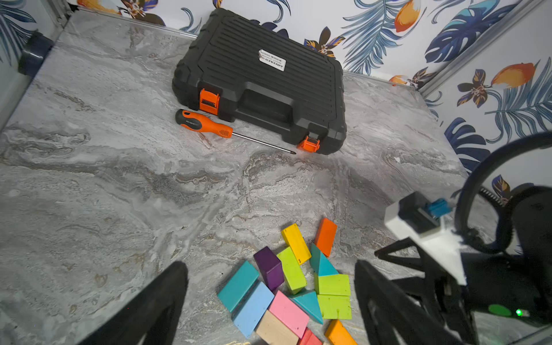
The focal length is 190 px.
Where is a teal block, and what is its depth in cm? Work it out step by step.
Pixel: (231, 295)
Edges: (230, 279), (246, 292)
Apparent size = √((246 - 230)² + (292 - 279)²) = 21 px
True size ≈ 3.0 cm
Depth = focal length × true size / apparent size = 190 × 3.0 / 21 = 27.1 cm
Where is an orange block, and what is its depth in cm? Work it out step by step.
Pixel: (325, 237)
Edges: (321, 251), (329, 220)
Apparent size = √((329 - 321)² + (251 - 220)²) = 32 px
True size ≈ 5.7 cm
Depth = focal length × true size / apparent size = 190 × 5.7 / 32 = 33.8 cm
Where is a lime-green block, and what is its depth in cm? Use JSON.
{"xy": [294, 277], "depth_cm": 31.7}
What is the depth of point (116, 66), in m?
0.409
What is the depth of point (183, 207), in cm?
32.5
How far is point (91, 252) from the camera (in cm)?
26.5
